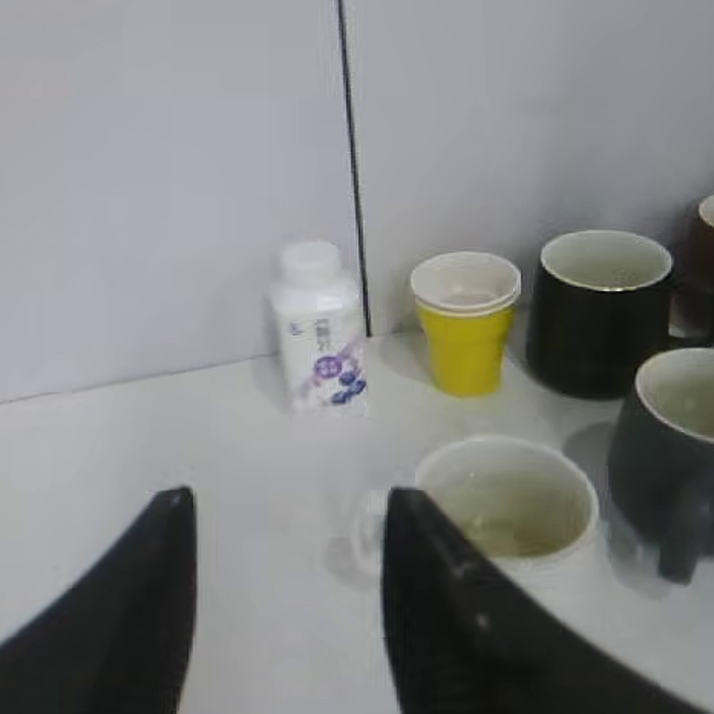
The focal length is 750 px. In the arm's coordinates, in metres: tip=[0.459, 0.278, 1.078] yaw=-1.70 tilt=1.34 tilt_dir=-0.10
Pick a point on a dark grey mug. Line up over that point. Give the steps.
Dark grey mug: at (685, 443)
Spot straight below the gripper: below the image
Error right in the image ≈ 0.180 m
Error up in the image ≈ 0.203 m
Image right, in the arm's axes = (cos(yaw), sin(yaw)) = (cos(-1.70), sin(-1.70)) = (-0.129, -0.992)
Image up, in the arm's axes = (-sin(yaw), cos(yaw)) = (0.992, -0.129)
Move = error right * image right + error up * image up = 0.180 * (-0.129, -0.992) + 0.203 * (0.992, -0.129) = (0.178, -0.205) m
New position = tip + move = (0.459, 0.278) + (0.178, -0.205) = (0.637, 0.073) m
Length of the move = sqrt(0.178^2 + (-0.205)^2) = 0.271 m
Lined up before the move (within 0.02 m)? 0.271 >= 0.02, so no
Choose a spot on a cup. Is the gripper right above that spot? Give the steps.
Cup: at (463, 291)
Spot straight below the gripper: below the image
Error right in the image ≈ 0.110 m
Error up in the image ≈ 0.381 m
Image right, in the arm's axes = (cos(yaw), sin(yaw)) = (cos(-1.70), sin(-1.70)) = (-0.129, -0.992)
Image up, in the arm's axes = (-sin(yaw), cos(yaw)) = (0.992, -0.129)
Move = error right * image right + error up * image up = 0.110 * (-0.129, -0.992) + 0.381 * (0.992, -0.129) = (0.364, -0.158) m
New position = tip + move = (0.459, 0.278) + (0.364, -0.158) = (0.823, 0.120) m
Length of the move = sqrt(0.364^2 + (-0.158)^2) = 0.397 m
Lined up (within 0.02 m)? 0.397 >= 0.02, so no
